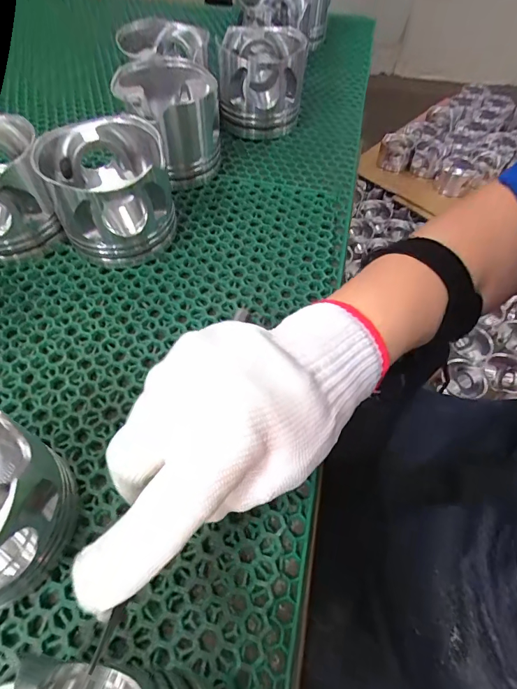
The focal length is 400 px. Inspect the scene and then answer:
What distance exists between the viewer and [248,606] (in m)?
0.208

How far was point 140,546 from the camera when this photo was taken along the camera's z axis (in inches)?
5.62

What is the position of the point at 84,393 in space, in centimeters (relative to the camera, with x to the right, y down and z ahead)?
(-11.6, 3.2, 26.7)

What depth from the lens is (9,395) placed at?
26.4cm

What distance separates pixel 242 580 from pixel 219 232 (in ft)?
0.857

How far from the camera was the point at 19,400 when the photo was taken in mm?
262

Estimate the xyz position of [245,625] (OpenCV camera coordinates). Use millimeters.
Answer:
(-7, 143, 204)

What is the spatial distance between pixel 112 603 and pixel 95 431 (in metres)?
0.129

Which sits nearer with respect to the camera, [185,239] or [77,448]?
[77,448]

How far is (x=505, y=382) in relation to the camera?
83.9 cm

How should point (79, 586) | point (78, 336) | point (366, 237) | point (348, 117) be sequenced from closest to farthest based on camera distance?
1. point (79, 586)
2. point (78, 336)
3. point (348, 117)
4. point (366, 237)

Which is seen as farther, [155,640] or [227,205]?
[227,205]

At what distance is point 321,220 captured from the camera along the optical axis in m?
0.361

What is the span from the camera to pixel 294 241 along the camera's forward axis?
1.139ft

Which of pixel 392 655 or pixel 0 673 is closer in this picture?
pixel 0 673

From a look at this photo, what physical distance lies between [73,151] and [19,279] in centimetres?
10.6

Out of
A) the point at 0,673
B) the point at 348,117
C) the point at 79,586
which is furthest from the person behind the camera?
the point at 348,117

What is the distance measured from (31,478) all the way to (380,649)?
12.70 inches

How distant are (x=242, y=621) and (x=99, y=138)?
0.327 m

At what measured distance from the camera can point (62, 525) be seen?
0.224m

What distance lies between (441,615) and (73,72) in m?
0.643

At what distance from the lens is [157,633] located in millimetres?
202

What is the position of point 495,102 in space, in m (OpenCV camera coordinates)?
(0.759, -0.775, 1.286)
